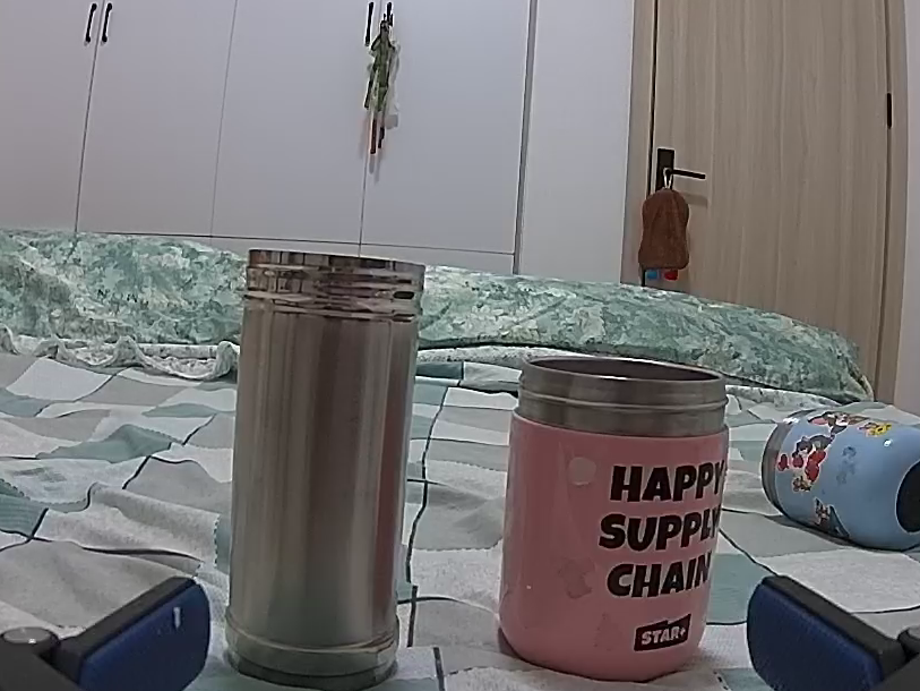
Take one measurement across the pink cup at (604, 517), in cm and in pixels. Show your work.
Real size ≈ 7.7 cm
Opposite edges: (506, 508), (717, 529)
Size in the image = √((717 - 506)² + (529 - 508)²) = 212 px
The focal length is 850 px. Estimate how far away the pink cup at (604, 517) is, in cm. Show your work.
Distance = focal length · real size / size in the image = 850 · 7.7 / 212 = 30.9 cm
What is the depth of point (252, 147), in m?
2.276
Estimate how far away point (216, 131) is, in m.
2.265
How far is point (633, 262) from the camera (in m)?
2.377
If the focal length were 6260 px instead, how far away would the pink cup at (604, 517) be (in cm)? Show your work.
Distance = focal length · real size / size in the image = 6260 · 7.7 / 212 = 227.4 cm
